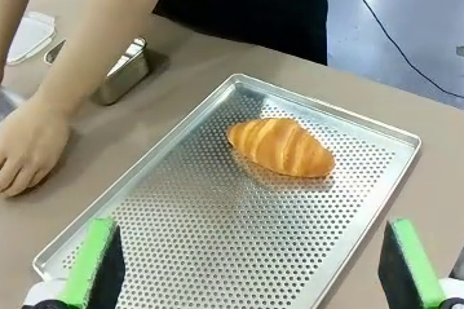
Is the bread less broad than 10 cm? Yes
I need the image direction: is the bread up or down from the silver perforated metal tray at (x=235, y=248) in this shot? up
